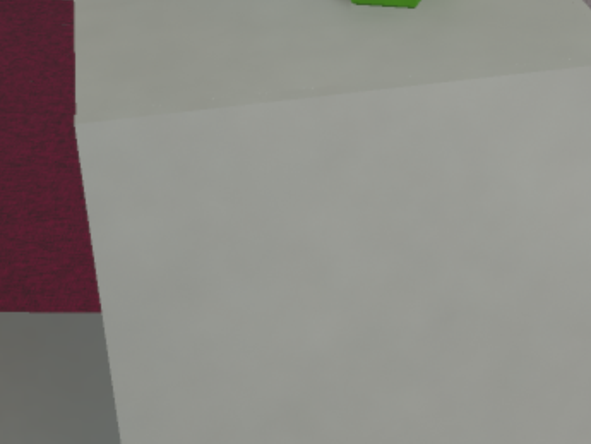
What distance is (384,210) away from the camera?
530 mm

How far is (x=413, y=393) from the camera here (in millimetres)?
572

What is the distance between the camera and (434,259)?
54.3 centimetres

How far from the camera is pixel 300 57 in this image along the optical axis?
536 mm

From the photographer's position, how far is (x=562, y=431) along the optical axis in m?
0.592

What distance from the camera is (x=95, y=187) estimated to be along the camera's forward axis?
50.9cm

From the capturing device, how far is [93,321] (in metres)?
1.369

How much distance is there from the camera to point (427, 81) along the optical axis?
0.510m

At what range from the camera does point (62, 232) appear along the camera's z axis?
2943 millimetres
